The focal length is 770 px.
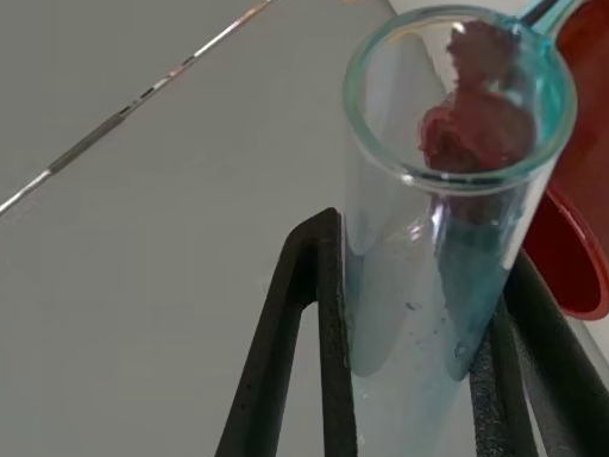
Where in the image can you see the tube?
(419,298)

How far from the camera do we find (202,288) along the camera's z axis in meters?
0.434

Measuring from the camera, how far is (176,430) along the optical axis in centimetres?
44.6

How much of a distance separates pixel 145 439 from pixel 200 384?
0.145 feet

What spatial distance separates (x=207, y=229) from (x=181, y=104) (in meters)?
0.069

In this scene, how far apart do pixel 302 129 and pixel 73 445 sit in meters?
0.219

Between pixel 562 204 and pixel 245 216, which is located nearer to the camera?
pixel 562 204

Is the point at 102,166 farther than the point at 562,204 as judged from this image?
Yes

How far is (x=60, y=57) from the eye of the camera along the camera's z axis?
1.276 ft

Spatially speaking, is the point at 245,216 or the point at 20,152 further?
the point at 245,216

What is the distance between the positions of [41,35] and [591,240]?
293 mm

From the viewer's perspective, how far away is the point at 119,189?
410 mm

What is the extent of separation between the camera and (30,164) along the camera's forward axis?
0.395m

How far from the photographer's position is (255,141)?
42.5cm

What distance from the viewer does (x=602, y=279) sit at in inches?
8.06

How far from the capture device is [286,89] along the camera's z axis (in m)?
0.425

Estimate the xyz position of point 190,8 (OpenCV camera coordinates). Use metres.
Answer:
(-0.058, -0.112, 0.401)

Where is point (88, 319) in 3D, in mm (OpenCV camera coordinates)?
(-116, 50, 419)
